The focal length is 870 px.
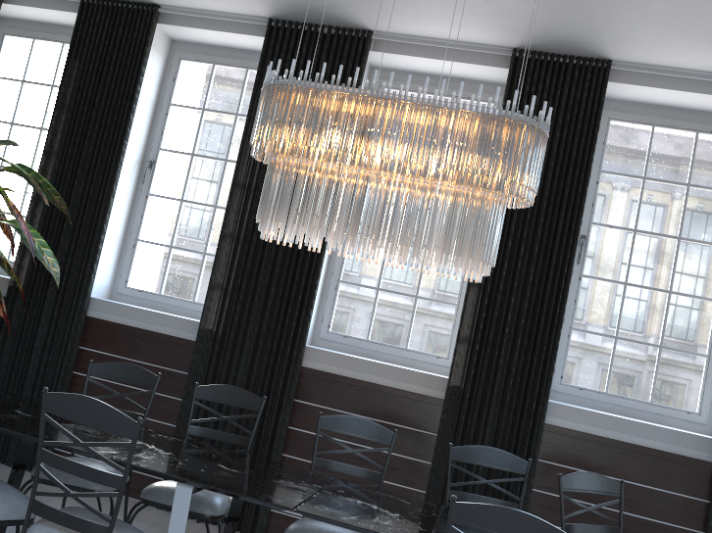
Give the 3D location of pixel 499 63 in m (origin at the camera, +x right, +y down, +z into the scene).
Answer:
(0.92, -1.30, 5.54)

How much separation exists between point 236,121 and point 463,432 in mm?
2689

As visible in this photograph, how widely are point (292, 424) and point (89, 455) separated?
227 cm

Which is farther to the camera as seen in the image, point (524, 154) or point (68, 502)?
point (68, 502)

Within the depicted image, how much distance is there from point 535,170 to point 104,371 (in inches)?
98.2

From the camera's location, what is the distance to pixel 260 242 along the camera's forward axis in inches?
222

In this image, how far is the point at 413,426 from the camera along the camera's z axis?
5.40 metres

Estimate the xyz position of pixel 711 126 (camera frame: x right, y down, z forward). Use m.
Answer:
(2.24, -0.89, 5.58)

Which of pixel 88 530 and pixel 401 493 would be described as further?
pixel 401 493

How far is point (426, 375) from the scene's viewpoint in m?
5.41

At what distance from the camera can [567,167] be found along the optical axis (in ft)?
17.6

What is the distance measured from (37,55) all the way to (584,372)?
4.66 m

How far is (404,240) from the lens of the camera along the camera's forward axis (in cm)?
357

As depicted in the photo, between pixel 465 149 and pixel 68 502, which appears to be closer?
pixel 465 149

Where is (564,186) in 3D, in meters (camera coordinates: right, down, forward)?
(1.26, -0.49, 5.33)

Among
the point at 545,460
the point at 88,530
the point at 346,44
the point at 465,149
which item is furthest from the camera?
the point at 346,44

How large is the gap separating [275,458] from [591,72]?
122 inches

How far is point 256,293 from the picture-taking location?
5.59 m

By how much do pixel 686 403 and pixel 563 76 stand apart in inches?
84.1

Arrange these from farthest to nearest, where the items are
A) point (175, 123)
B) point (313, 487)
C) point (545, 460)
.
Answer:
point (175, 123) → point (545, 460) → point (313, 487)

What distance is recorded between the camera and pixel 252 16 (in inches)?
229

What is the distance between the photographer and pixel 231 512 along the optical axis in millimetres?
4035

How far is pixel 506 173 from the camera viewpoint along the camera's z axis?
3.47 m
